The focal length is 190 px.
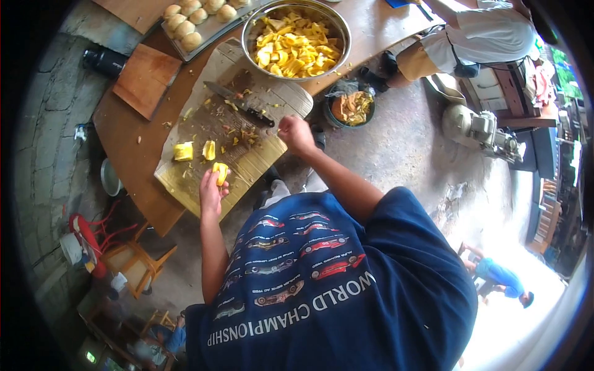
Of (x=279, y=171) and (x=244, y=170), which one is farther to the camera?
(x=279, y=171)

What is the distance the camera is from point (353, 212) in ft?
1.48

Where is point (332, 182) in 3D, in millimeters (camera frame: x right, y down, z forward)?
(66, -10, 463)

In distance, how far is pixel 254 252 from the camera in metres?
0.30

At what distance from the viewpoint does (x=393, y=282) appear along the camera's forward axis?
0.18 meters

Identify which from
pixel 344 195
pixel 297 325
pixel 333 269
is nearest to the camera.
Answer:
pixel 297 325

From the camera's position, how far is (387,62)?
4.743ft

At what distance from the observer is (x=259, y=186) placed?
153.7 centimetres

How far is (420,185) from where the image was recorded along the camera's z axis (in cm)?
171.1

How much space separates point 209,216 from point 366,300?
0.42 meters

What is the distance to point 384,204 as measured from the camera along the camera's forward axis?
1.151 ft

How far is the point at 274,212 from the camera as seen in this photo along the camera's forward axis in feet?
1.40

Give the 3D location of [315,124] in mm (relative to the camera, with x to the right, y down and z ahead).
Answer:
(74, -482, 1424)

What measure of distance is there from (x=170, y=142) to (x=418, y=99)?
196.9cm

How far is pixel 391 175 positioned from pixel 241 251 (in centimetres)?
158.6

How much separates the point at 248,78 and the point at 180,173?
1.428ft

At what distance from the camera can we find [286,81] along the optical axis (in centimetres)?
60.3

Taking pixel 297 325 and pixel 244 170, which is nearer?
pixel 297 325

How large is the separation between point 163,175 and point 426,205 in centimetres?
229.9

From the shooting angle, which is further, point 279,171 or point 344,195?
point 279,171

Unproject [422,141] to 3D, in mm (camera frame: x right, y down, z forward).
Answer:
(1165, -444, 1595)

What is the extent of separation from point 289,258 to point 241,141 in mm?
469

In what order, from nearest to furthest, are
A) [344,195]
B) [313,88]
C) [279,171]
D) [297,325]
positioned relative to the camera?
[297,325]
[344,195]
[313,88]
[279,171]
